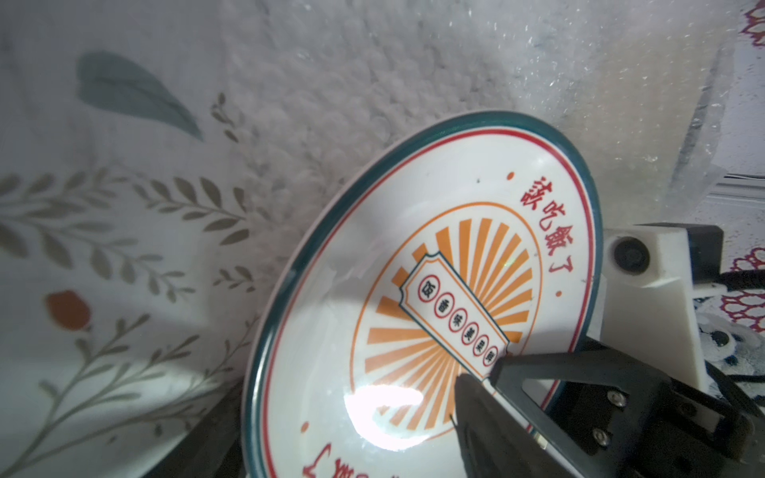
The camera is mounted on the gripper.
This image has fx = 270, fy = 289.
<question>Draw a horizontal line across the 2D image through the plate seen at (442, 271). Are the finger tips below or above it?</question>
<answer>below</answer>
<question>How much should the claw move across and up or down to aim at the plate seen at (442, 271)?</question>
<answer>right 0.032 m, up 0.026 m</answer>
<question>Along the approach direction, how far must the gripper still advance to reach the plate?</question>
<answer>approx. 0.030 m</answer>
